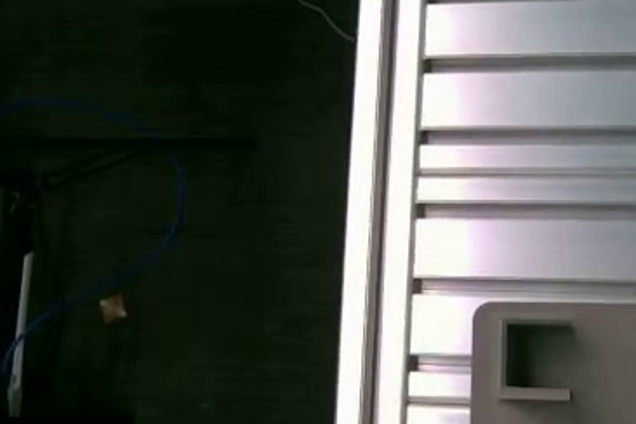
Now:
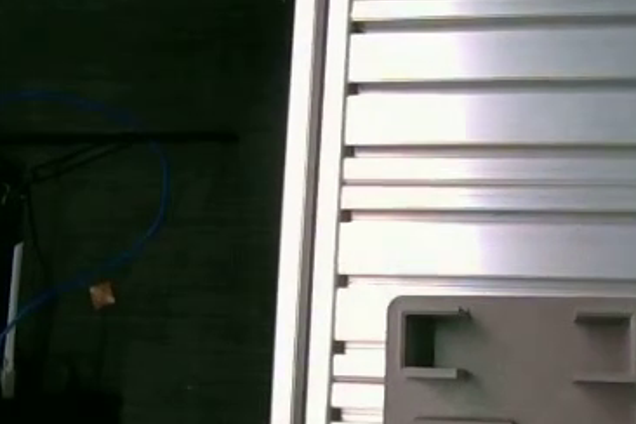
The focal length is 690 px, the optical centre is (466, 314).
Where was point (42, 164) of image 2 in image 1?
[53, 171]
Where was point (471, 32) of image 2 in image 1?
[565, 1]
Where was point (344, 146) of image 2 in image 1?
[419, 131]
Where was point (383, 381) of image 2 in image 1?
[468, 403]
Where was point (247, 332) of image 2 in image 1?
[265, 347]
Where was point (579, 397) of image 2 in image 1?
out of view
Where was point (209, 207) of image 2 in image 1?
[226, 217]
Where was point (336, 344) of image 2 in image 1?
[410, 359]
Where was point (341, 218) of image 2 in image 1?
[416, 213]
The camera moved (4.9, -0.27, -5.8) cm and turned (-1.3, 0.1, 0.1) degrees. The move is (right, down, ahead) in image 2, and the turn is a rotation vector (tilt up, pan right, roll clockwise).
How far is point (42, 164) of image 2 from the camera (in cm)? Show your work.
Match in image 1: (53, 171)
Lens distortion: small
With the camera's turn undone = (53, 171) rotated by (1.3, -0.1, -0.1) degrees = (49, 155)
Disparity in y = 155 - 164 = -9 px, too small to triangulate
Depth: about 129.2 cm
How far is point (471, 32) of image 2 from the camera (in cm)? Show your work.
Match in image 1: (565, 1)
Lens distortion: small
With the camera's turn undone = (565, 1) rotated by (1.3, -0.1, -0.1) degrees = (564, -18)
Disparity in x = 564 - 471 = 93 px
Pixels from centre = 564 - 466 = 98 px
Depth = (focal length * move right - pixels from centre * move ahead) / disparity = (690 * 4.9 - 98 * (-5.8)) / 93 = (3381 - (-568.4)) / 93 = 3949.4 / 93 = 42.5 cm
